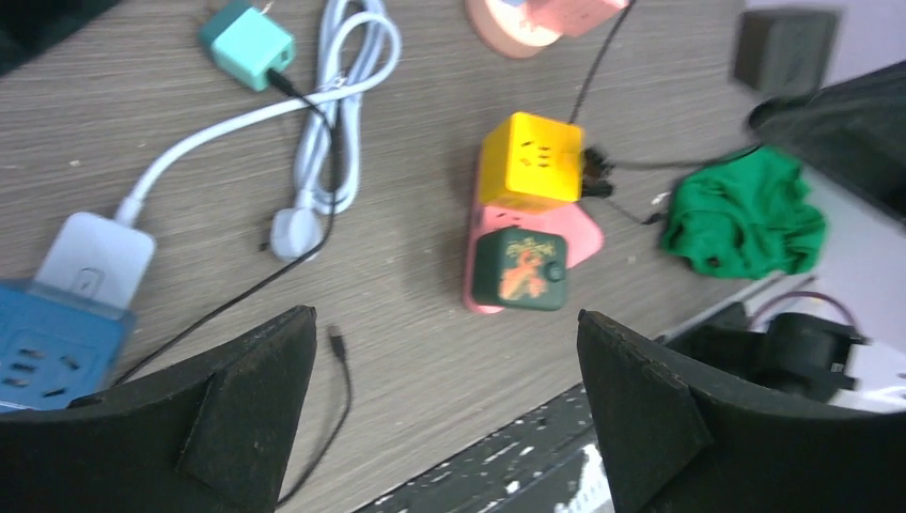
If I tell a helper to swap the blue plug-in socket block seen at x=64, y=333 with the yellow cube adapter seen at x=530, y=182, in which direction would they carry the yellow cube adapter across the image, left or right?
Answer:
left
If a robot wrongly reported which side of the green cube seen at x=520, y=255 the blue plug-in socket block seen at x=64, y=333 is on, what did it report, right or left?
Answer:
right
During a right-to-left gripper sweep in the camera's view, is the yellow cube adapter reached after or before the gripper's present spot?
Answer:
before
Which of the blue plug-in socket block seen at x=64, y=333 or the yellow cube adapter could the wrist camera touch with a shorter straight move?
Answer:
the blue plug-in socket block
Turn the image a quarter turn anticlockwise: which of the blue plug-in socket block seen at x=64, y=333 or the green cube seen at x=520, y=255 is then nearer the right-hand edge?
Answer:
the blue plug-in socket block
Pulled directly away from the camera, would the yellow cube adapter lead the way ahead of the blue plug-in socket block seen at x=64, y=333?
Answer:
yes
